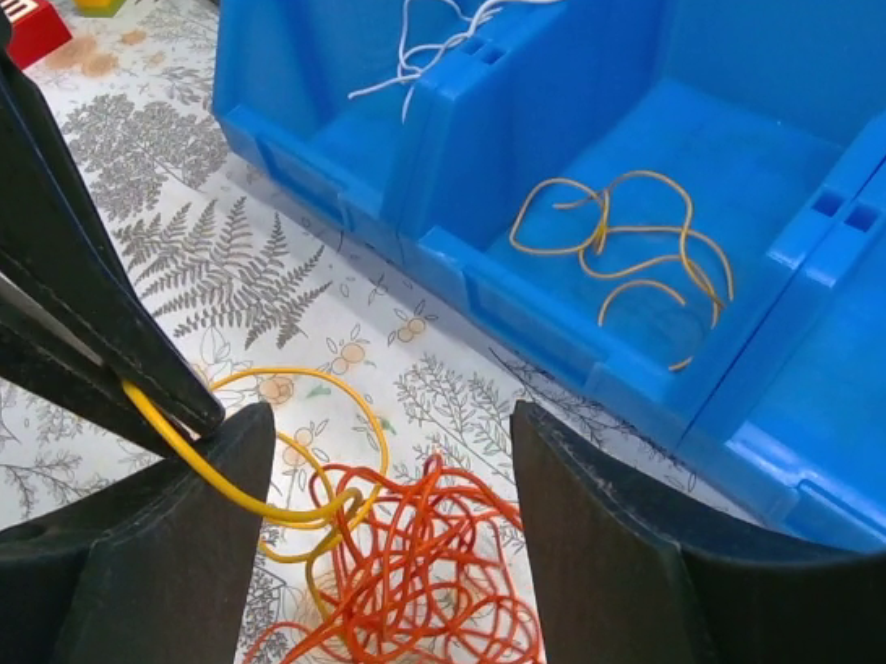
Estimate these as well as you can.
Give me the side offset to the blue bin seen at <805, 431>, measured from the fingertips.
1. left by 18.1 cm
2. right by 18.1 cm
2. right by 18.1 cm

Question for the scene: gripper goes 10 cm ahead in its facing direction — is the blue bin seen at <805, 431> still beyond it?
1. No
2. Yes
1. No

